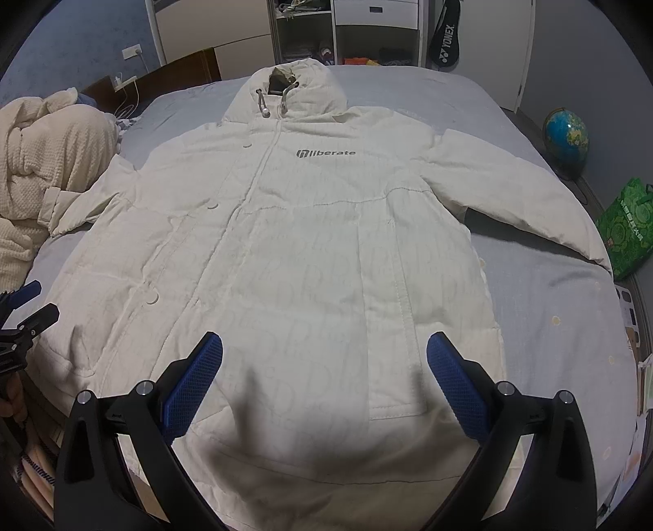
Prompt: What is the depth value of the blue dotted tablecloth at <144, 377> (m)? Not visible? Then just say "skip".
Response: skip

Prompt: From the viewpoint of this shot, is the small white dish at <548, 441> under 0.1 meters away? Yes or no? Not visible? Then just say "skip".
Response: skip

